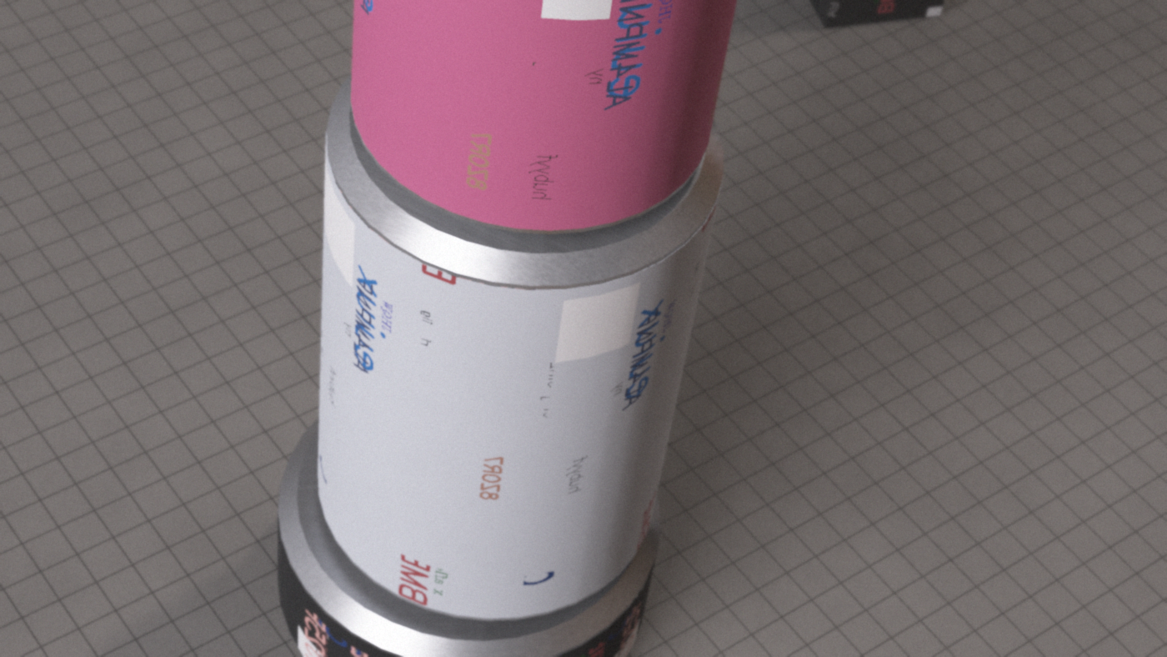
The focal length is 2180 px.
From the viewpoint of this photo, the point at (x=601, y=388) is 41 centimeters away.
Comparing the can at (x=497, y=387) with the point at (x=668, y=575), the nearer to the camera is the can at (x=497, y=387).
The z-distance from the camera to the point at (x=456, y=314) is 39 centimeters.
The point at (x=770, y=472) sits 54 centimeters from the camera.
